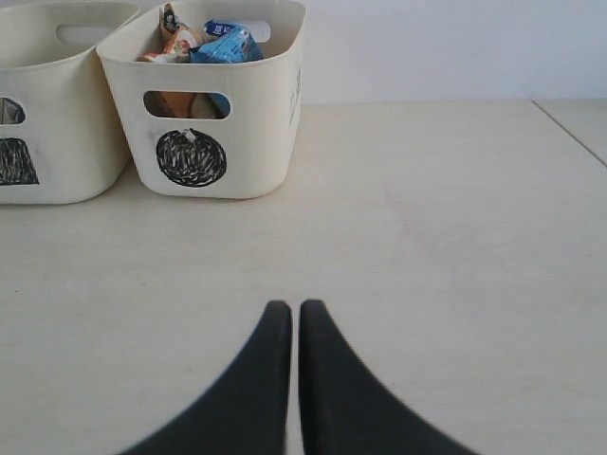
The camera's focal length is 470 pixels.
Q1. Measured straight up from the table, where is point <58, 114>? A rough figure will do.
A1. 99 mm

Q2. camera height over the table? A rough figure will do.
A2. 268 mm

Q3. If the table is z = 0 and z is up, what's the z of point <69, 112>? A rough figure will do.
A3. 99 mm

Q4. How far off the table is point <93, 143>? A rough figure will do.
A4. 61 mm

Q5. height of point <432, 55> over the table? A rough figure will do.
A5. 68 mm

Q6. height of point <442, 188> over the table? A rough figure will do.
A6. 0 mm

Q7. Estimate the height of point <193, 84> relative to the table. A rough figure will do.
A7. 129 mm

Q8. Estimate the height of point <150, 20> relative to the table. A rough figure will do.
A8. 140 mm

